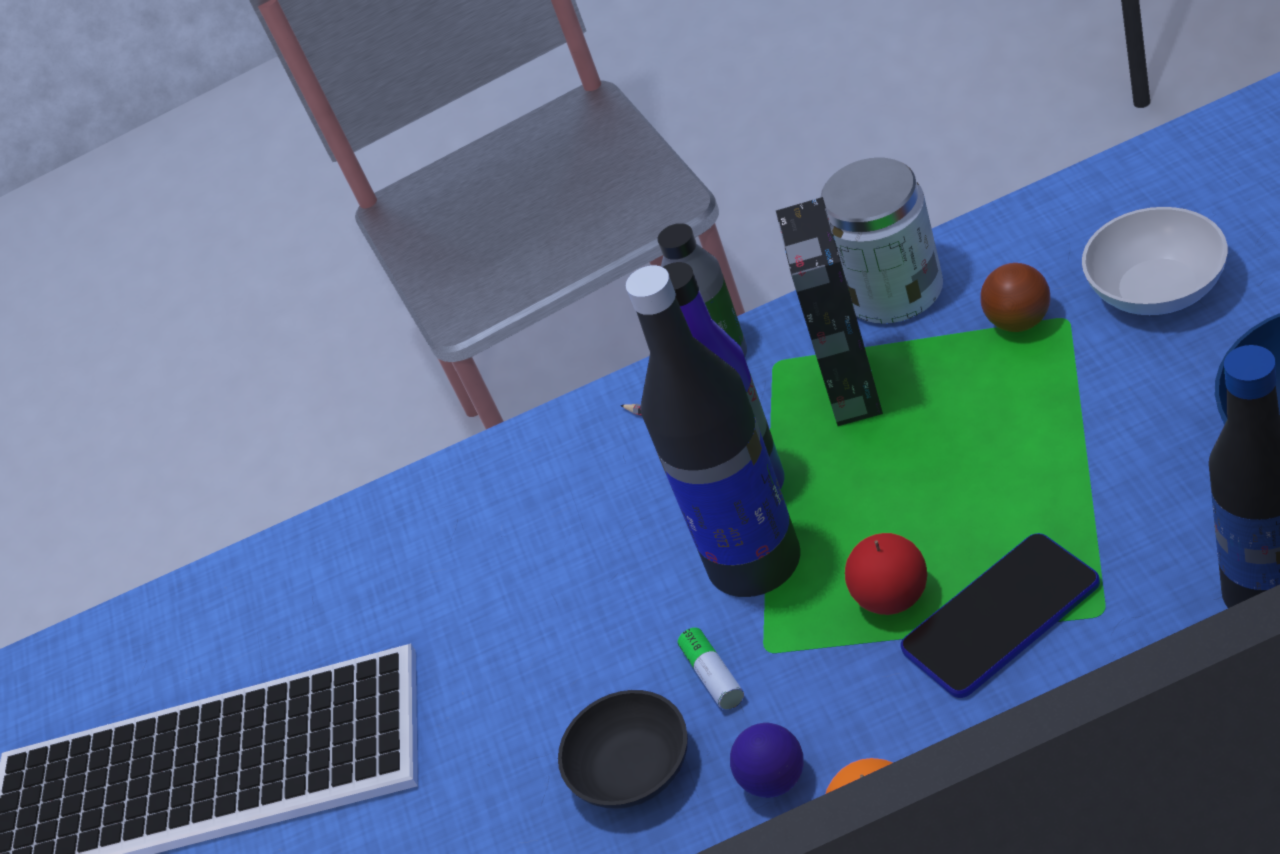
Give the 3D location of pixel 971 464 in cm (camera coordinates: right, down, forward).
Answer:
(26.0, 2.9, 145.0)

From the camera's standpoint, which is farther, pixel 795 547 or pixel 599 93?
pixel 599 93

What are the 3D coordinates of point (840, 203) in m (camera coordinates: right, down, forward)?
(0.165, -0.184, 1.520)

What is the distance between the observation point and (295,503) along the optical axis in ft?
9.945

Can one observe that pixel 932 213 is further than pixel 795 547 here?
Yes

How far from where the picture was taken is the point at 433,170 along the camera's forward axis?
2751 mm

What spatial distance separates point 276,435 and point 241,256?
0.536m

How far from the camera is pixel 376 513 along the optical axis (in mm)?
1604

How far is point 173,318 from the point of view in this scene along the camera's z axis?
347.5 centimetres

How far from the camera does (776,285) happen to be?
10.039ft

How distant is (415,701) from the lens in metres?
1.442

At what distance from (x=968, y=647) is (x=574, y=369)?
178.8 cm

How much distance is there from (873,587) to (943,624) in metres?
0.059

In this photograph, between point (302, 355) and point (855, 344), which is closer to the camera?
point (855, 344)

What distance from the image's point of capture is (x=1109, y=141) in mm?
3068

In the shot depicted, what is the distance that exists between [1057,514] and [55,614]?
2.071m

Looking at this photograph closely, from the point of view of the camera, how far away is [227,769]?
1432 millimetres
